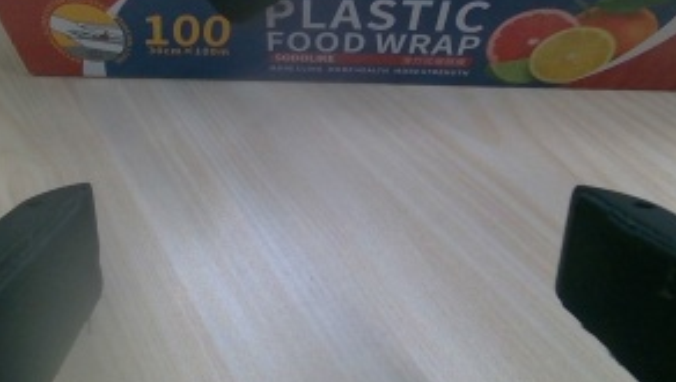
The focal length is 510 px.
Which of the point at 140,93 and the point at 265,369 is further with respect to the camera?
the point at 140,93

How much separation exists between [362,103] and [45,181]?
0.130m

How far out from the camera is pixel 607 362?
0.520ft

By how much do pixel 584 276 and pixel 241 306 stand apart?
101mm

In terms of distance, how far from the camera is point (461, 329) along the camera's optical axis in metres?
0.160

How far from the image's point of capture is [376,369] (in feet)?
0.496

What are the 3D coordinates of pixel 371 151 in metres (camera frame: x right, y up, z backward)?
(0.012, 0.015, -0.198)

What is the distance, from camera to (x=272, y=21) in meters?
0.195

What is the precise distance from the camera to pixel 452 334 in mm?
159

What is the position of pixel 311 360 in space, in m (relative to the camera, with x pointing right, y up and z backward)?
(-0.008, -0.050, -0.151)

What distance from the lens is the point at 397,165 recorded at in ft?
0.640

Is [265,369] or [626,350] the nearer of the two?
[626,350]

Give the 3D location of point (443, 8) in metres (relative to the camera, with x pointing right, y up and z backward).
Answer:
(0.039, 0.069, -0.193)

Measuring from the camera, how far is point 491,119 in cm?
21.2

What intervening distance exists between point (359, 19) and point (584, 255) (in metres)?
0.134

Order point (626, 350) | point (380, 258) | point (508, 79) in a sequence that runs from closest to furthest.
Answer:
point (626, 350) < point (380, 258) < point (508, 79)

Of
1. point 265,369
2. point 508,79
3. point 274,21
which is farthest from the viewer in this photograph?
point 508,79

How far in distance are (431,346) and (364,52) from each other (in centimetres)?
11.6

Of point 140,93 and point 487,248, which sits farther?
point 140,93

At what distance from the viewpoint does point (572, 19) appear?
7.81 inches

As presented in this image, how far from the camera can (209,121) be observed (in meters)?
0.202

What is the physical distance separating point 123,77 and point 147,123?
3.2 cm

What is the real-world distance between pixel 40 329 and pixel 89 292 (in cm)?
1.7
